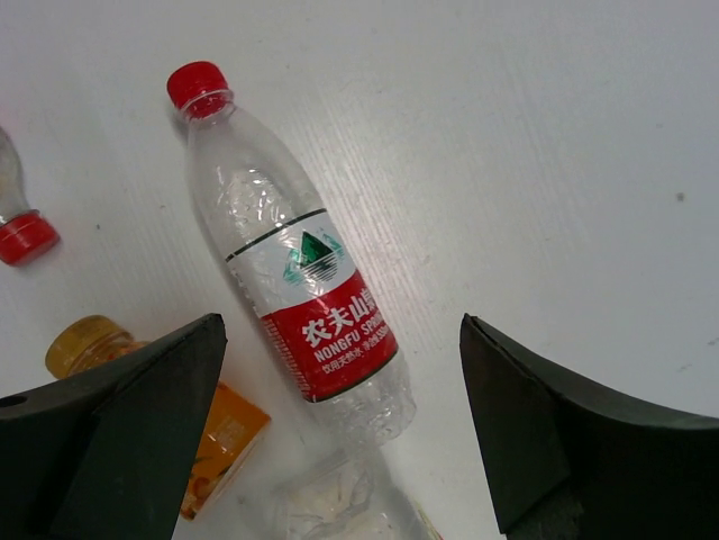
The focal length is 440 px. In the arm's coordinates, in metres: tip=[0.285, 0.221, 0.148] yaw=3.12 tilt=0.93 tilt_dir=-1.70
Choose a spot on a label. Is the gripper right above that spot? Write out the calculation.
Label: pixel (298, 275)
Going straight down, the gripper lands at: (324, 313)
Offset right in the image ≈ -0.013 m
Offset up in the image ≈ 0.020 m
Image right, in the arm's axes = (cos(yaw), sin(yaw)) = (cos(3.12), sin(3.12)) = (-1.000, 0.022)
Image up, in the arm's axes = (-sin(yaw), cos(yaw)) = (-0.022, -1.000)
Move = offset right · image right + offset up · image up = -0.013 · (-1.000, 0.022) + 0.020 · (-0.022, -1.000) = (0.013, -0.020) m
New position = tip + move = (0.285, 0.221) + (0.013, -0.020) = (0.298, 0.201) m
Length of the move = √(0.013² + (-0.020)²) = 0.024 m
Lined up (within 0.02 m)? 0.024 ≥ 0.02, so no
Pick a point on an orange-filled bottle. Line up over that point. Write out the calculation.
Orange-filled bottle: pixel (96, 340)
Going straight down, the gripper lands at: (324, 313)
Offset right in the image ≈ -0.120 m
Offset up in the image ≈ -0.017 m
Image right, in the arm's axes = (cos(yaw), sin(yaw)) = (cos(3.12), sin(3.12)) = (-1.000, 0.022)
Image up, in the arm's axes = (-sin(yaw), cos(yaw)) = (-0.022, -1.000)
Move = offset right · image right + offset up · image up = -0.120 · (-1.000, 0.022) + (-0.017) · (-0.022, -1.000) = (0.120, 0.014) m
New position = tip + move = (0.285, 0.221) + (0.120, 0.014) = (0.405, 0.235) m
Length of the move = √(0.120² + 0.014²) = 0.121 m
Lined up to begin with (within 0.02 m)? 0.121 ≥ 0.02, so no
